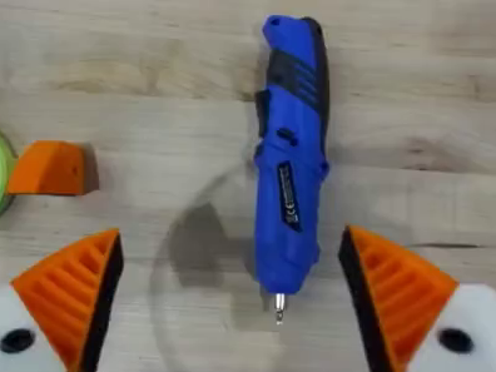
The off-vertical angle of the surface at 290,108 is 80 deg.
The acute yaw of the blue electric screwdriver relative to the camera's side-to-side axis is 90 deg.
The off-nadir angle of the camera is 2 deg.
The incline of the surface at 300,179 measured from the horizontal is 17 deg.
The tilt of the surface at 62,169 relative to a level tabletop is 89 deg.
